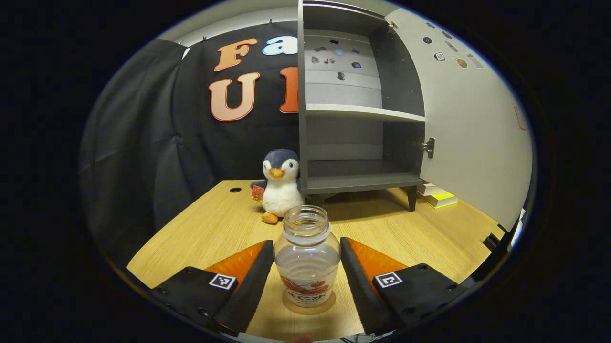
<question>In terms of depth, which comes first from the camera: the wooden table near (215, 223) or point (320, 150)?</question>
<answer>the wooden table near (215, 223)</answer>
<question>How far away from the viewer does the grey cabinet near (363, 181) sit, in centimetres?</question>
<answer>37.4 centimetres</answer>
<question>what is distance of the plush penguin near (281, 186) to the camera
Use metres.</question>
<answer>0.401 metres</answer>
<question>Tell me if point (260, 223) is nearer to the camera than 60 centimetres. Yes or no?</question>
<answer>yes</answer>
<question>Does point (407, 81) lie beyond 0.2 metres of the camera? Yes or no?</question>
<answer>yes</answer>
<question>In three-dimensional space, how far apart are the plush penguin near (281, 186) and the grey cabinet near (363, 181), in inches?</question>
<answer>8.5 inches</answer>
